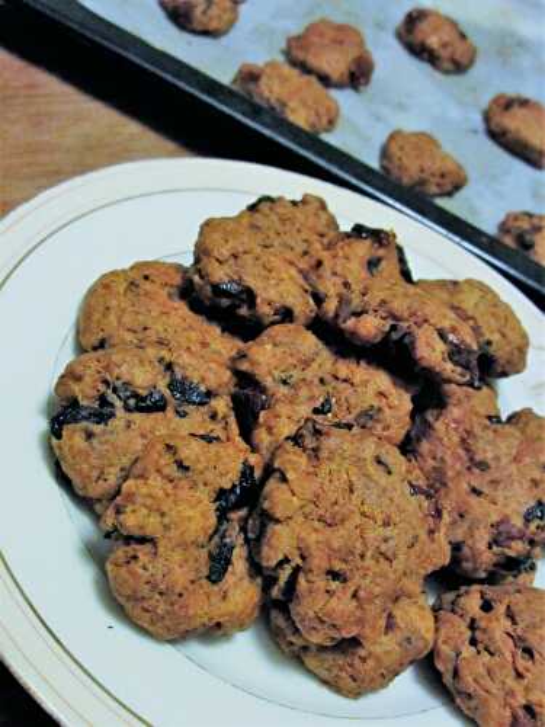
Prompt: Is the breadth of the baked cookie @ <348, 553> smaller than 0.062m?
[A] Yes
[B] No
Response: [A]

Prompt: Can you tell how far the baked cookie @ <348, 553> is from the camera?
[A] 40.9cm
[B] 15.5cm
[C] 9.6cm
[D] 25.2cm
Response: [A]

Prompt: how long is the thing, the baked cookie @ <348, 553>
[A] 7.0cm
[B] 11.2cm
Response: [A]

